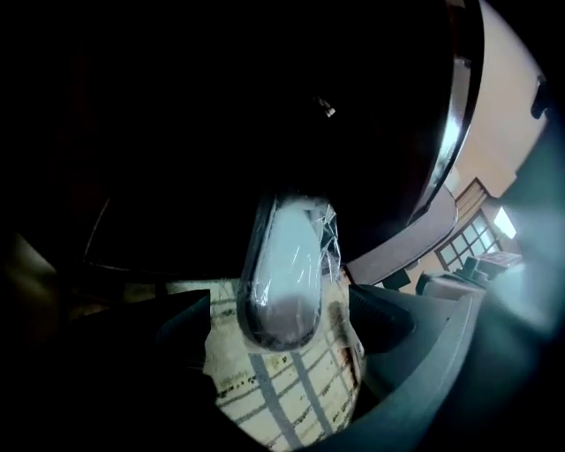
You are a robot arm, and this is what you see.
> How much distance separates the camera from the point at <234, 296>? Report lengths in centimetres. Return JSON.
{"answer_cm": 21.1}
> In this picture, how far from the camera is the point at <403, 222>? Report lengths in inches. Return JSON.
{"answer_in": 9.6}
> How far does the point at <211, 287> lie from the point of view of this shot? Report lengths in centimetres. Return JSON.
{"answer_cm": 19.3}
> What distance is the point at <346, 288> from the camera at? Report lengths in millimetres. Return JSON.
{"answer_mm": 537}
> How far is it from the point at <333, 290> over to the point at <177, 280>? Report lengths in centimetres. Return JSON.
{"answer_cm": 49.0}
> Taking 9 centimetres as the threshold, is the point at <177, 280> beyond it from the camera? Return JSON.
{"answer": true}
